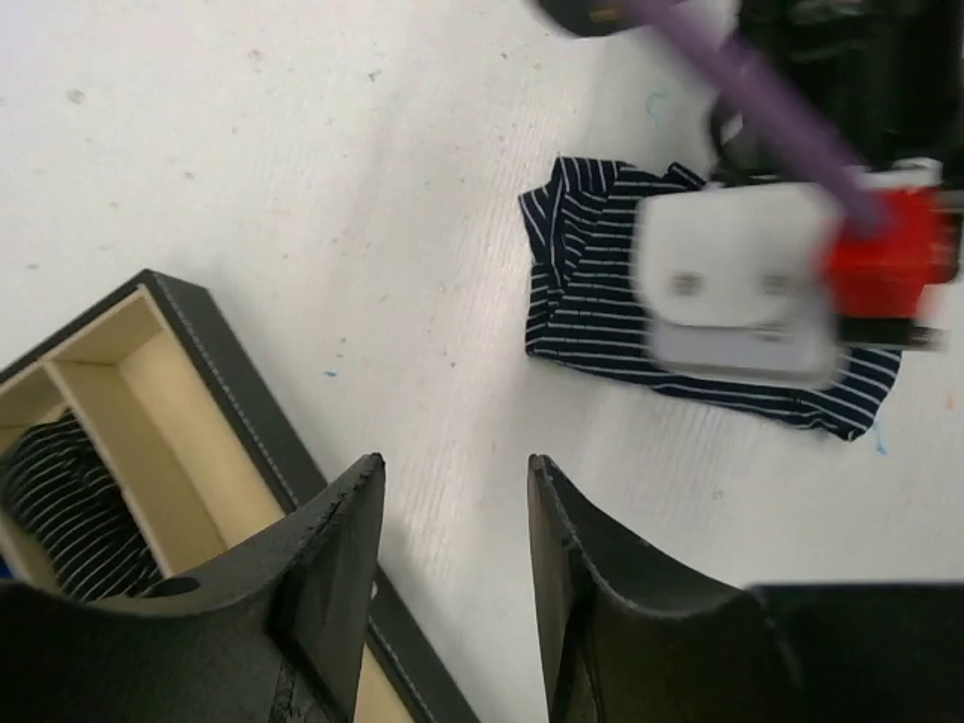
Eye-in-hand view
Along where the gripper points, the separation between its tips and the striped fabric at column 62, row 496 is 2.0 in.
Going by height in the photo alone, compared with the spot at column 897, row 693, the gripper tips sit higher.
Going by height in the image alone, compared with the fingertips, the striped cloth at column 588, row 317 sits higher.
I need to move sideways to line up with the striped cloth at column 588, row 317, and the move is 2.2 in to the right.
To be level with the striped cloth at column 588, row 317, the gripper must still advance 5.1 in.
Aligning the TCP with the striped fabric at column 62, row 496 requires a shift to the left.
